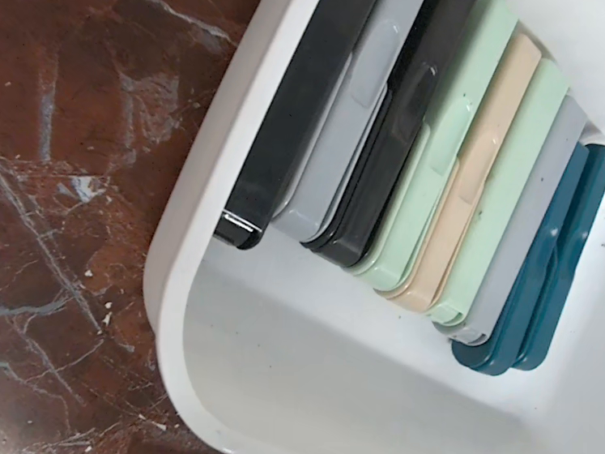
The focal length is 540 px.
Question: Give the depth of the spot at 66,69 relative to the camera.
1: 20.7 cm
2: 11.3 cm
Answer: 1: 20.7 cm

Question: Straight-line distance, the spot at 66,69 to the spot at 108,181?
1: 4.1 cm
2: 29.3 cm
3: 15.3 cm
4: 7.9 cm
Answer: 1: 4.1 cm

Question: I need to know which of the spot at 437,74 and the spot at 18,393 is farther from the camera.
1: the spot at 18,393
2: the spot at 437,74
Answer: 2: the spot at 437,74

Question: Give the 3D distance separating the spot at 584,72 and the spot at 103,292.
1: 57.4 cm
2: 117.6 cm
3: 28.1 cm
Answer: 3: 28.1 cm

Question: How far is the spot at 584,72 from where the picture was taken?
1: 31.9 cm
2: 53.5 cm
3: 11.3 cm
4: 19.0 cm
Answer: 1: 31.9 cm

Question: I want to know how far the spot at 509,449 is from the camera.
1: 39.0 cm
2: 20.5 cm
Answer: 1: 39.0 cm

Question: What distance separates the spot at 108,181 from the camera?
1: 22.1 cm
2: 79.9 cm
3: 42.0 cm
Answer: 1: 22.1 cm

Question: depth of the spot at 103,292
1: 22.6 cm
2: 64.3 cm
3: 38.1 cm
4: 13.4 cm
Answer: 1: 22.6 cm

